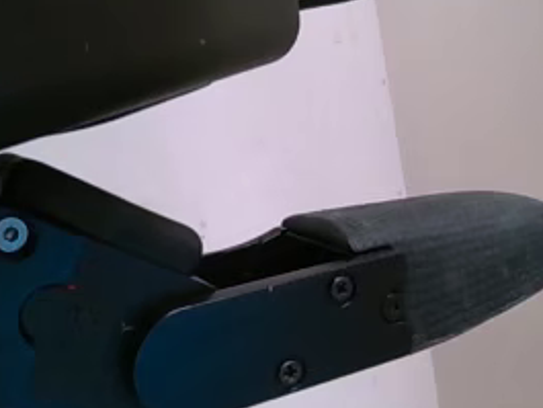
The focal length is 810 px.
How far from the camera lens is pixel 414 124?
0.493m

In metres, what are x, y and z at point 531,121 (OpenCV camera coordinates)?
(0.150, -0.047, 0.475)

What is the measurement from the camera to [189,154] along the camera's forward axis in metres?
0.285

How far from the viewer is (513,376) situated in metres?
0.522

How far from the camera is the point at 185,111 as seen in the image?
285 millimetres

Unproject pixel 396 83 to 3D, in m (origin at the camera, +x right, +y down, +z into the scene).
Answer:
(0.075, -0.072, 0.490)

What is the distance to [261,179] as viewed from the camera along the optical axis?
336 mm

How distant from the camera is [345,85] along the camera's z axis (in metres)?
0.432

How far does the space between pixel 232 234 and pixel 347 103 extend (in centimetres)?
14.8

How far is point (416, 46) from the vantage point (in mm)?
480

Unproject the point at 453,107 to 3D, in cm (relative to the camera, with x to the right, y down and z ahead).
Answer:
(10.7, -5.7, 48.4)

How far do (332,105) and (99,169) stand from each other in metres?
0.200

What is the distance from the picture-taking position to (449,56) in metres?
0.476

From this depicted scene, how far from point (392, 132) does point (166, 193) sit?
252mm

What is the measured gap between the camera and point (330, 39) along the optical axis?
0.418 metres
